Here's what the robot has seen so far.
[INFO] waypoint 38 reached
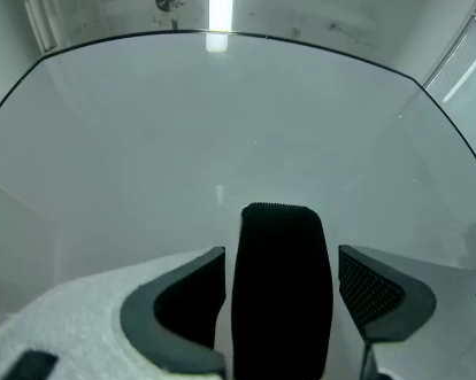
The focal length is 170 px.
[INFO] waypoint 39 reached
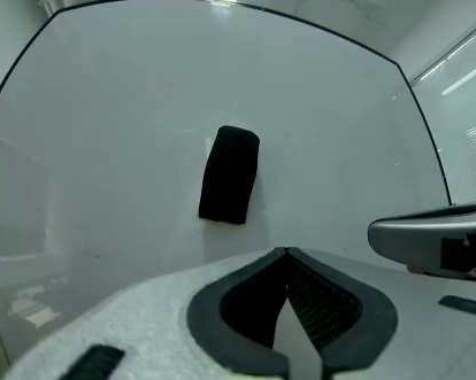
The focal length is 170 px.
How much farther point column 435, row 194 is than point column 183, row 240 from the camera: seven centimetres.
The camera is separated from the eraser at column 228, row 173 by twenty centimetres.
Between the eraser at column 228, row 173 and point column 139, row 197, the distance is eleven centimetres.
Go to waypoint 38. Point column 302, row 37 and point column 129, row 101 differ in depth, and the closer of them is point column 129, row 101.
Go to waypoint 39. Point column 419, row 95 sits ninety-seven centimetres from the camera.
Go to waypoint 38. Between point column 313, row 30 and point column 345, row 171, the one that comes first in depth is point column 345, row 171.
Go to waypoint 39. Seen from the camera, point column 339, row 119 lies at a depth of twenty-seven centimetres.
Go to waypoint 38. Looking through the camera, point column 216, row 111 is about eighteen centimetres away.
